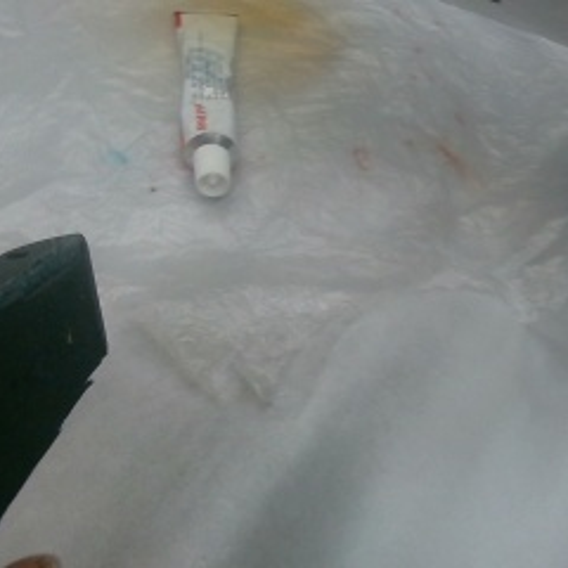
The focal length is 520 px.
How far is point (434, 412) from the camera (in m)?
0.176
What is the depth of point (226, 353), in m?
0.174
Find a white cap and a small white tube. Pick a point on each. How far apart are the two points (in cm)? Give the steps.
White cap: pixel (211, 159), depth ≈ 20.0 cm
Small white tube: pixel (207, 29), depth ≈ 25.7 cm
Gap in the image plane ≈ 8.1 cm
Depth gap = 25.7 - 20.0 = 5.7 cm
Distance = √(gap in the image plane² + depth gap²) = √(8.1² + 5.7²) = 9.9 cm
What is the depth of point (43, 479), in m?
0.145
